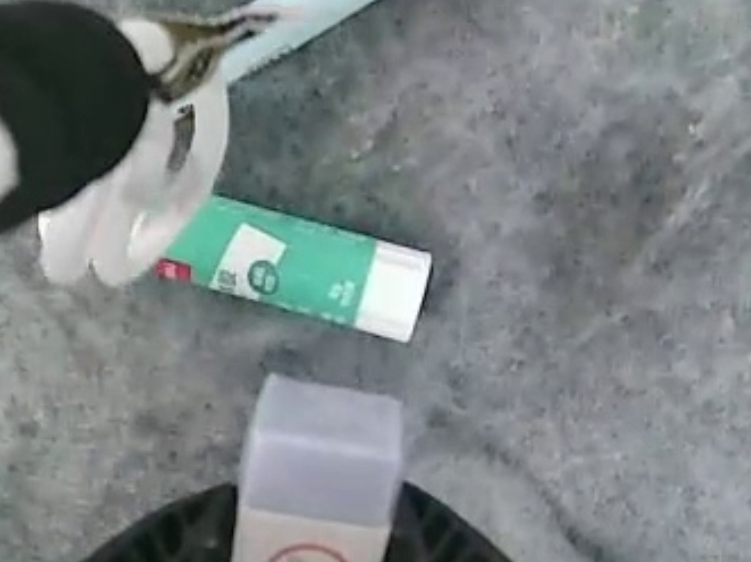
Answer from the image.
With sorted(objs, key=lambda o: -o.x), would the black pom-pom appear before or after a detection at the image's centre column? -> After.
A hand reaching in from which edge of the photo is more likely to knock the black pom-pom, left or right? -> Left.
